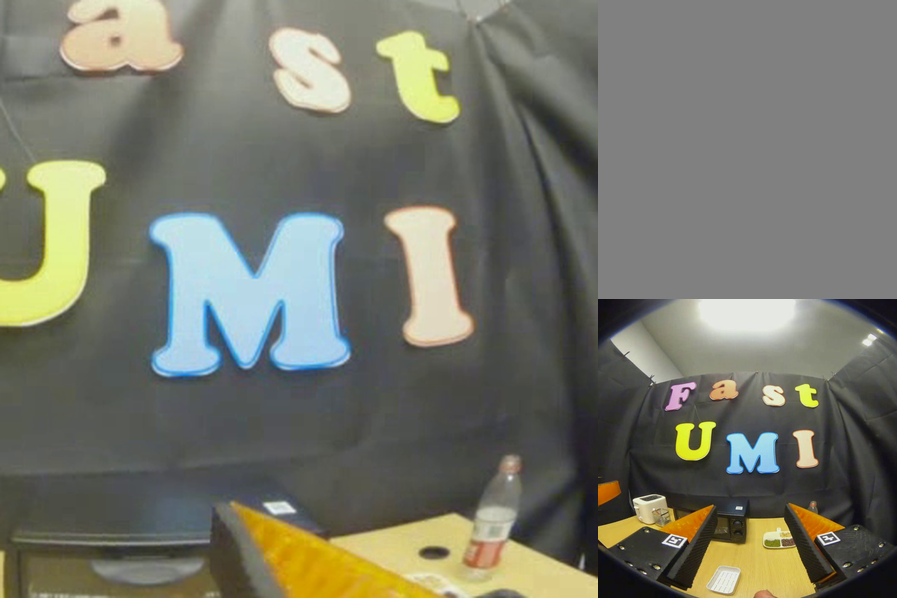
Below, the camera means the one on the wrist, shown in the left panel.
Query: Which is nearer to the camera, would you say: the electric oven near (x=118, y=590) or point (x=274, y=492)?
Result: The electric oven near (x=118, y=590).
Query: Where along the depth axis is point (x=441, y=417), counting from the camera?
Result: 111.0 centimetres.
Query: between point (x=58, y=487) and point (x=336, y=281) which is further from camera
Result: Point (x=336, y=281).
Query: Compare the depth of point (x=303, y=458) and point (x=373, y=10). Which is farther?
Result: Point (x=373, y=10).
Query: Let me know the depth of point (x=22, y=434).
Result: 80.6 centimetres.
